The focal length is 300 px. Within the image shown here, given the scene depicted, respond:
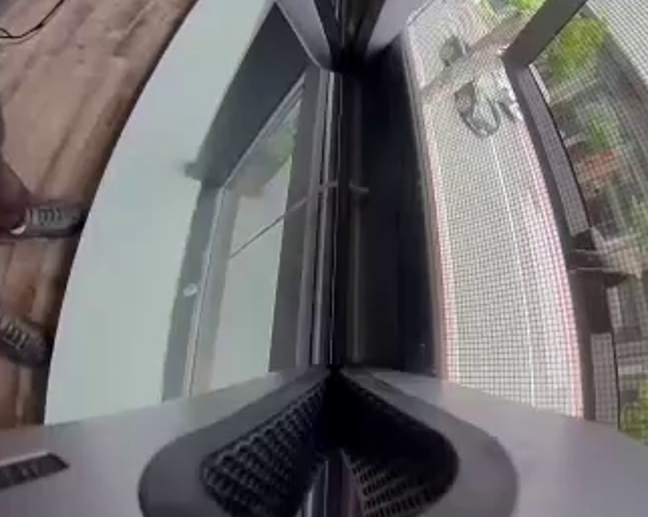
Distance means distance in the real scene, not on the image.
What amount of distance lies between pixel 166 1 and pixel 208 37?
0.401 m

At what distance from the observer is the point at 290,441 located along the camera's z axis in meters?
0.085

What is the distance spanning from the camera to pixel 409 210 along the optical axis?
12.7 centimetres

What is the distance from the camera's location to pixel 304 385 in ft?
0.320

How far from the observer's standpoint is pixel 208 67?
1041 mm

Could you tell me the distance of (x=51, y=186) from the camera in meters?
0.789

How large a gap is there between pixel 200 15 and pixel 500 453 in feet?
5.426

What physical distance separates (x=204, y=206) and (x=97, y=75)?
2.376 feet

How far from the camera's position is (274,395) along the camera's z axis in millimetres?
87

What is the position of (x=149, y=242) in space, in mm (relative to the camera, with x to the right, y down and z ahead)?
(-521, -38, 843)

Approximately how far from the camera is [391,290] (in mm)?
123

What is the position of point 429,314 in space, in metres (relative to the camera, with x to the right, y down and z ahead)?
(0.041, 0.023, 0.116)

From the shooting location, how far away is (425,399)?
0.076 metres

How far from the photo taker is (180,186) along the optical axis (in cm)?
91.4

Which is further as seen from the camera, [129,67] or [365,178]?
[129,67]

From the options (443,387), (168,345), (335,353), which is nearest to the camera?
(443,387)

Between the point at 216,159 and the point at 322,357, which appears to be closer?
the point at 322,357

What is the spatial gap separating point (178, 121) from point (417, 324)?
111.6 centimetres

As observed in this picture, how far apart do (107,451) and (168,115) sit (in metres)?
1.153

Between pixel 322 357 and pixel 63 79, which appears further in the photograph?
pixel 63 79

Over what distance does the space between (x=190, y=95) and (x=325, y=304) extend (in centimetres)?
117.2

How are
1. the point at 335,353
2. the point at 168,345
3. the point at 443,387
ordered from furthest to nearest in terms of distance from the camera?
the point at 168,345 → the point at 335,353 → the point at 443,387

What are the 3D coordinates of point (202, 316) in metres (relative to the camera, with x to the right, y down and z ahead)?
(-0.366, 0.181, 0.890)
